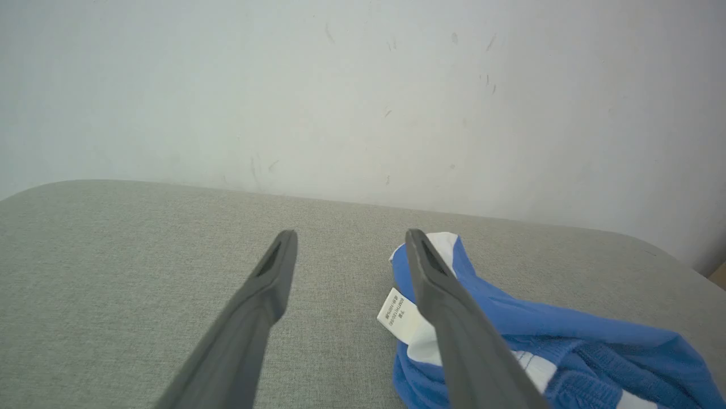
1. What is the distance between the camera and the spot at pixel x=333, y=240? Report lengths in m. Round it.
Looks like 0.33 m.
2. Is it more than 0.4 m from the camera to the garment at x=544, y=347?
No.
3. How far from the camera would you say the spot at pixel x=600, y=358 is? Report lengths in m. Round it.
0.17 m, roughly.
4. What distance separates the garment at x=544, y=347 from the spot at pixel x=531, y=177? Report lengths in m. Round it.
Somewhere around 0.53 m.
